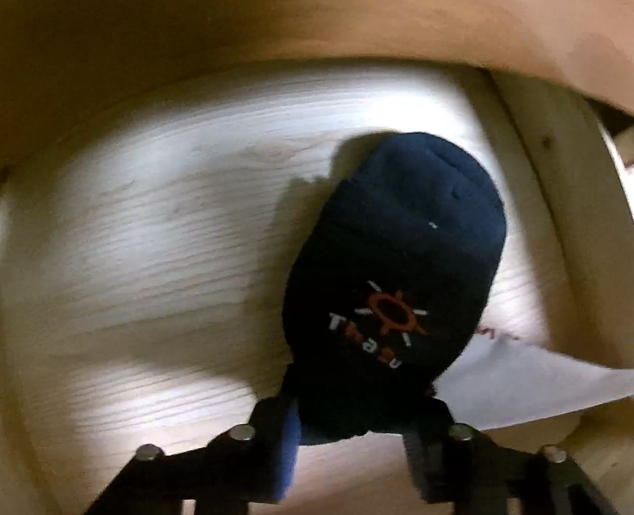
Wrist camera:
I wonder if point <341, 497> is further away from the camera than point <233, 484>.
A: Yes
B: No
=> A
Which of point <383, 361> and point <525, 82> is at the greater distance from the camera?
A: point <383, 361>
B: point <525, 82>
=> B
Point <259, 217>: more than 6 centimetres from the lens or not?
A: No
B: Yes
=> B
